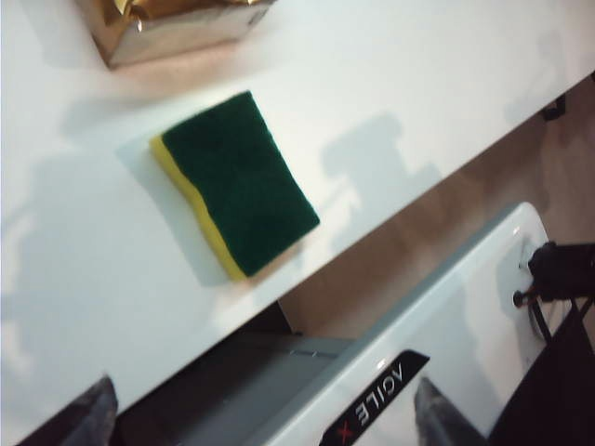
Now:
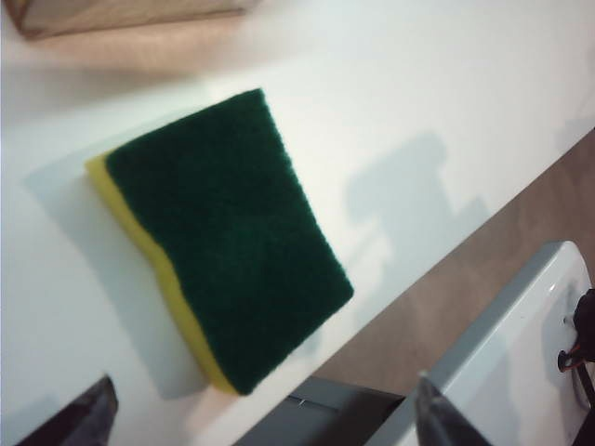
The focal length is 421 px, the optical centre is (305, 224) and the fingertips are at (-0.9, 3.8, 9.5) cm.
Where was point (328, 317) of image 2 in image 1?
[303, 235]
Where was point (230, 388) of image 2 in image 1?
[241, 275]
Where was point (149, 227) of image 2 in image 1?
[188, 175]
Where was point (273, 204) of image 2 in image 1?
[262, 163]
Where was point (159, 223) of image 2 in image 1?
[193, 173]
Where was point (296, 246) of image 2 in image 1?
[278, 190]
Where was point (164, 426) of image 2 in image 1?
[202, 302]
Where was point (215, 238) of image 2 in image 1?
[227, 184]
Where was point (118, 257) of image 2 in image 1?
[170, 199]
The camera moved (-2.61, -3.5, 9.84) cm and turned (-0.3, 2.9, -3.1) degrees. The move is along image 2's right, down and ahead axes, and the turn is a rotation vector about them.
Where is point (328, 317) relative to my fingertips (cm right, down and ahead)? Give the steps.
In image 1: (303, 235)
Lens distortion: small
Corrected for the turn = (303, 235) rotated by (0.3, -2.9, 3.1) degrees = (281, 232)
Shift in y = 232 - 317 = -85 px
Pixels from centre = 232 - 224 = 8 px
Depth = (focal length · move down - pixels from centre · move ahead) / shift = (421 · (-3.5) - 8 · 9.84) / (-85) = (-1473.5 - 78.72) / (-85) = -1552.22 / (-85) = 18.3 cm
Right of the camera = (x - centre x) · depth / focal length = (328 - 305) · 18.3 / 421 = 1.0 cm
Down from the camera = (y - centre y) · depth / focal length = (317 - 224) · 18.3 / 421 = 4.0 cm
Offset = (right, down, depth) - fingertips = (1.0, 4.0, 18.3) - (-0.9, 3.8, 9.5) = (1.9, 0.2, 8.8) cm
Between the fingers? no
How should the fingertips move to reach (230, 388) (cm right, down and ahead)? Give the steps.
In image 1: (241, 275)
Lens distortion: small
Corrected for the turn = (241, 275) rotated by (0.3, -2.9, 3.1) degrees = (216, 269)
Shift in y = 269 - 388 = -119 px
Pixels from centre = 269 - 224 = 45 px
Depth = (focal length · move down - pixels from centre · move ahead) / shift = (421 · (-3.5) - 45 · 9.84) / (-119) = (-1473.5 - 442.8) / (-119) = -1916.3 / (-119) = 16.1 cm
Right of the camera = (x - centre x) · depth / focal length = (230 - 305) · 16.1 / 421 = -2.9 cm
Down from the camera = (y - centre y) · depth / focal length = (388 - 224) · 16.1 / 421 = 6.3 cm
Offset = (right, down, depth) - fingertips = (-2.9, 6.3, 16.1) - (-0.9, 3.8, 9.5) = (-2.0, 2.5, 6.6) cm
Between the fingers? no
